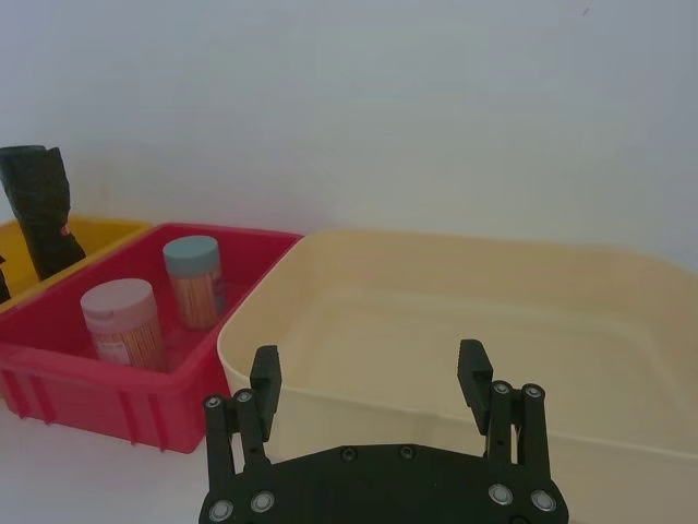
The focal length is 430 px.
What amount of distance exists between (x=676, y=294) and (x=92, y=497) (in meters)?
0.479

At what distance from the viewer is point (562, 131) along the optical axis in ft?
1.200

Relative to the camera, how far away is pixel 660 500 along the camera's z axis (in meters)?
0.199

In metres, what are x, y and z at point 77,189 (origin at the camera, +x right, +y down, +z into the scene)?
(-0.347, -0.092, 0.540)

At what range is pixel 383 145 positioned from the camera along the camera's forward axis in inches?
16.58

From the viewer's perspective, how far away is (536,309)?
0.436 metres

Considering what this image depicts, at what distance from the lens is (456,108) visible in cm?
38.5

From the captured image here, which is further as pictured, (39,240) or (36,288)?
(39,240)

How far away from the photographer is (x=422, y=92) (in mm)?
387

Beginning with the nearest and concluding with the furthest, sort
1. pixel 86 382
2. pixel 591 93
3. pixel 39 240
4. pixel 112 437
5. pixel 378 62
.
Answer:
pixel 86 382 → pixel 112 437 → pixel 591 93 → pixel 378 62 → pixel 39 240

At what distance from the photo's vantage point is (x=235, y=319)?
28.6cm

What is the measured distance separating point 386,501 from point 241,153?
0.429 metres

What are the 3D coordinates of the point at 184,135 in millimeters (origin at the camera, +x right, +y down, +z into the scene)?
(-185, -140, 475)

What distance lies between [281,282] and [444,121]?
208 millimetres

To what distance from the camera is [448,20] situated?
13.93 inches

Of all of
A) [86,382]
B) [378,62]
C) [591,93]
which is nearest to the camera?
[86,382]

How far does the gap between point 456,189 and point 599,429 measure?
9.27 inches

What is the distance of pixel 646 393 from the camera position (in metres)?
0.343

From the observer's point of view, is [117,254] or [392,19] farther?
[117,254]

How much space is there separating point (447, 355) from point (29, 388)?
32.1cm

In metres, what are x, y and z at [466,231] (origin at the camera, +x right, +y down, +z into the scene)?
(0.117, -0.030, 0.435)

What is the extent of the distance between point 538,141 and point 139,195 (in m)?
0.450

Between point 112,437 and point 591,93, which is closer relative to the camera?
point 112,437
